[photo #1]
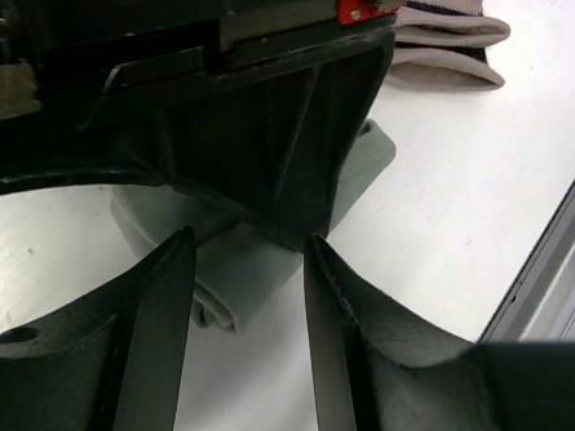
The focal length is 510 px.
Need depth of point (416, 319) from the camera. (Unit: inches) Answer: Somewhere near 3.5 in.
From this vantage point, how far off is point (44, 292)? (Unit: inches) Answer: That's 6.3 in.
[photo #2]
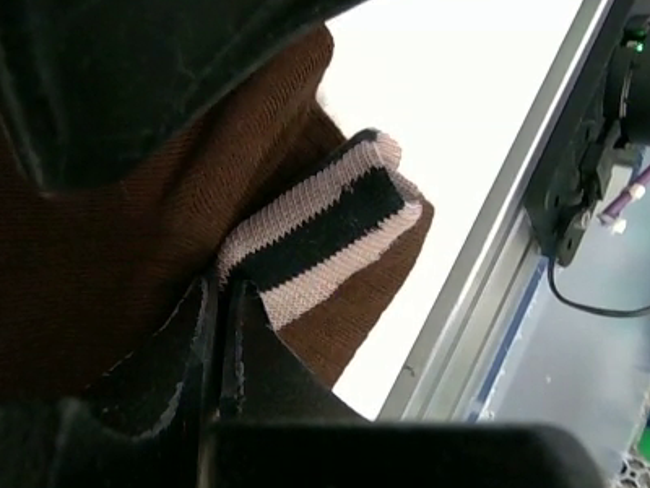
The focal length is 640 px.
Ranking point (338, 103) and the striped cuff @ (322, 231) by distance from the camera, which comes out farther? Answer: Point (338, 103), by depth.
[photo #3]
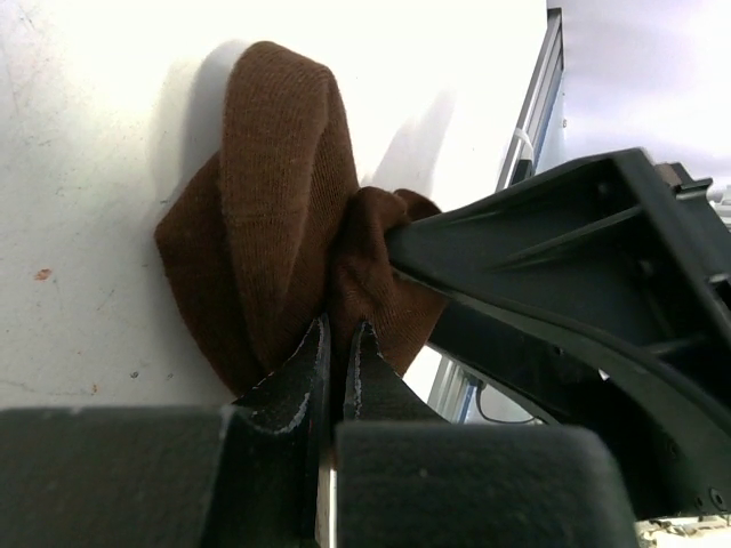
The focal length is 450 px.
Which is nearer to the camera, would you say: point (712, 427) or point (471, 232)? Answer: Pretty sure it's point (712, 427).
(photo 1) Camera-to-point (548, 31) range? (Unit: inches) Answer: Roughly 9.9 in.
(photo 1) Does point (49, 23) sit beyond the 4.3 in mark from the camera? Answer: No.
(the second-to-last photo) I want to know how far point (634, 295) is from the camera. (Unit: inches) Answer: About 21.1 in from the camera.
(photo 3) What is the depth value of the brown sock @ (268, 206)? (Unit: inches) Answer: Estimated at 4.1 in.
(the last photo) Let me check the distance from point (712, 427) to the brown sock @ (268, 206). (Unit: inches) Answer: They're about 4.5 in apart.
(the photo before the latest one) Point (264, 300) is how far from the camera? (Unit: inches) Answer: Point (264, 300) sits about 5.6 in away.
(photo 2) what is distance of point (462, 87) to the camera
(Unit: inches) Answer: Close to 9.3 in.
